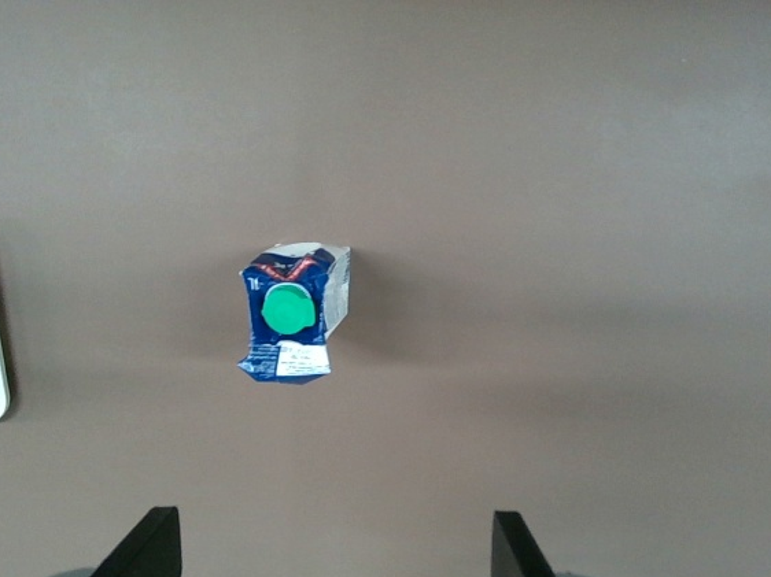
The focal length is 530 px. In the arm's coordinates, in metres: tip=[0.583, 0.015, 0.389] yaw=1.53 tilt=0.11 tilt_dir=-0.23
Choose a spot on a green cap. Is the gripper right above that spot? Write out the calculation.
Green cap: at (288, 309)
Going straight down, the gripper lands at: (370, 303)
Gap right in the picture ≈ -0.049 m
Gap up in the picture ≈ 0.031 m
Picture right, in the arm's axes = (cos(yaw), sin(yaw)) = (cos(1.53), sin(1.53)) = (0.041, 0.999)
Picture up, in the arm's axes = (-sin(yaw), cos(yaw)) = (-0.999, 0.041)
Move = gap right · picture right + gap up · picture up = -0.049 · (0.041, 0.999) + 0.031 · (-0.999, 0.041) = (-0.033, -0.048) m
Target = tip + move = (0.583, 0.015) + (-0.033, -0.048) = (0.550, -0.033) m
Length of the move = √((-0.033)² + (-0.048)²) = 0.058 m
Lined up (within 0.02 m)? 0.058 ≥ 0.02, so no
